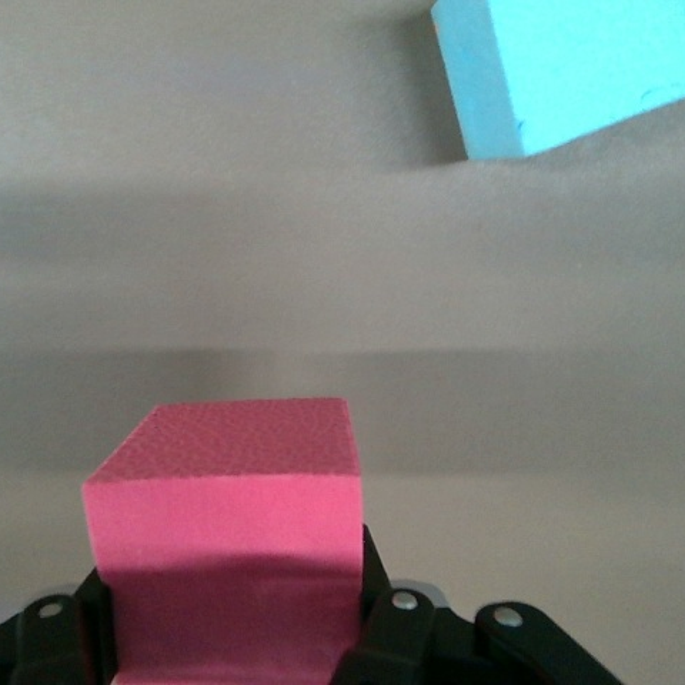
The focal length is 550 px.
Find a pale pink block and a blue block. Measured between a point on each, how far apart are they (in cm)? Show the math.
Pale pink block: at (224, 510), depth ≈ 10.9 cm
Blue block: at (544, 72), depth ≈ 15.7 cm
Difference across the image ≈ 14.0 cm
Depth difference = 15.7 - 10.9 = 4.8 cm
Straight-line distance = √(difference across the image² + depth difference²) = √(14.0² + 4.8²) = 14.8 cm
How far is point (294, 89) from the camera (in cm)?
21.7
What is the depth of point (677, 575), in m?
0.28
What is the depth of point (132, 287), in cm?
24.5
